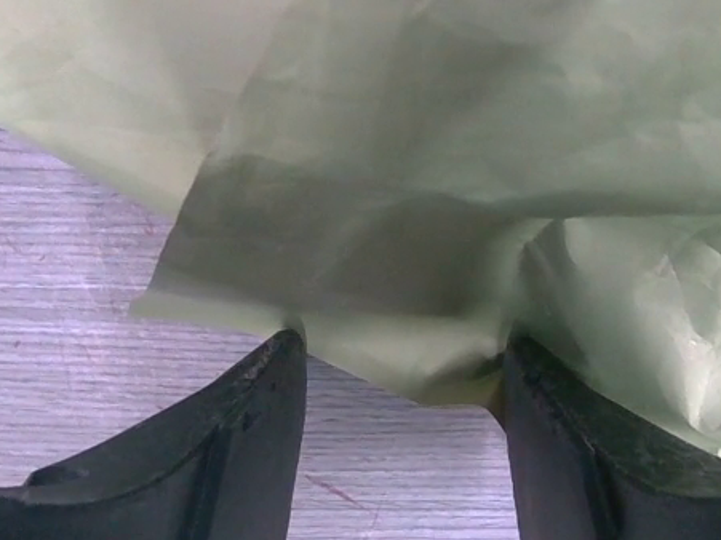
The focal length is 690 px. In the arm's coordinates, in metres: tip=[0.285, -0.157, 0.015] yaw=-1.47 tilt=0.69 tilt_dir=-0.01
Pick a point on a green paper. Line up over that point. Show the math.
Green paper: pixel (630, 202)
Where the gripper would land: (398, 345)
Offset right in the picture ≈ 0.050 m
Offset up in the picture ≈ 0.032 m
Picture right, in the arm's axes = (cos(yaw), sin(yaw)) = (cos(-1.47), sin(-1.47)) = (0.101, -0.995)
Picture up, in the arm's axes = (-sin(yaw), cos(yaw)) = (0.995, 0.101)
Move = offset right × picture right + offset up × picture up = 0.050 × (0.101, -0.995) + 0.032 × (0.995, 0.101) = (0.037, -0.047) m
New position = tip + move = (0.285, -0.157) + (0.037, -0.047) = (0.322, -0.204) m
Length of the move = √(0.037² + (-0.047)²) = 0.060 m
Lined up before the move (within 0.02 m)? 0.060 ≥ 0.02, so no
